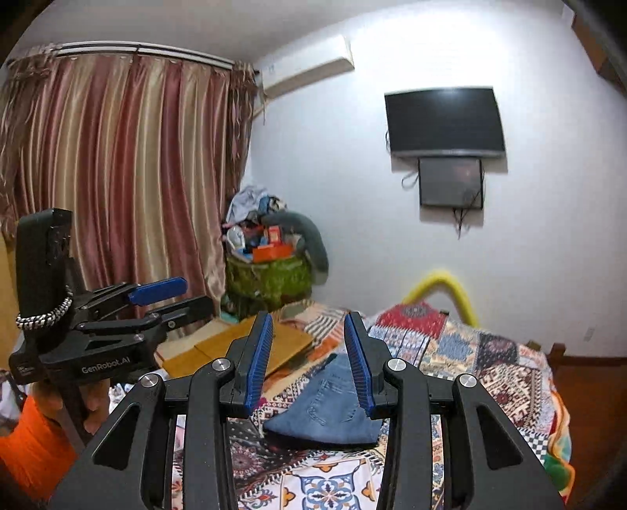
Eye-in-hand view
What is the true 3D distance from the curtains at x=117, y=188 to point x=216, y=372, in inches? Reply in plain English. The estimated distance from point x=216, y=372 to the curtains at x=117, y=188 is 68.6 inches.
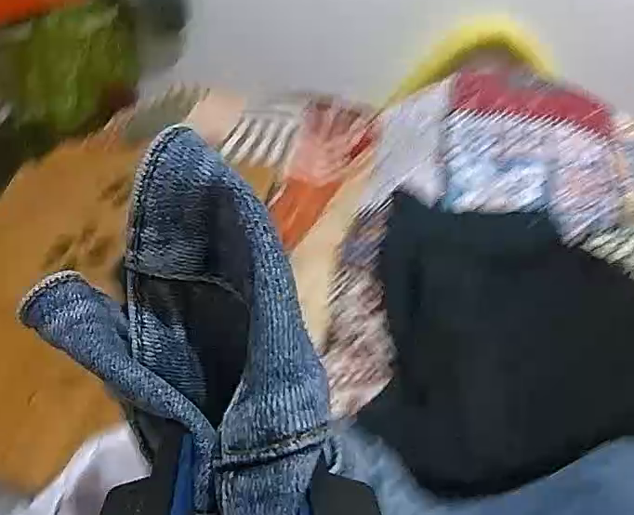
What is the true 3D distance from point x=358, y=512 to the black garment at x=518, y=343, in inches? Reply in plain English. The estimated distance from the black garment at x=518, y=343 to point x=358, y=512 is 14.0 inches.
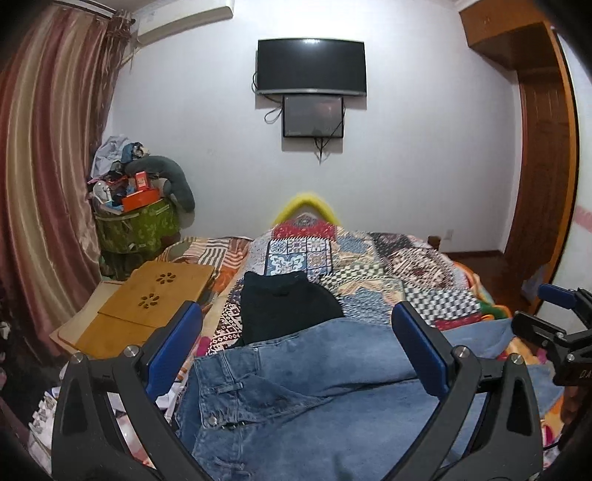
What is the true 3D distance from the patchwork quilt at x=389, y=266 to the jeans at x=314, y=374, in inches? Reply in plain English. The estimated distance from the jeans at x=314, y=374 to the patchwork quilt at x=389, y=266 is 18.0 inches.
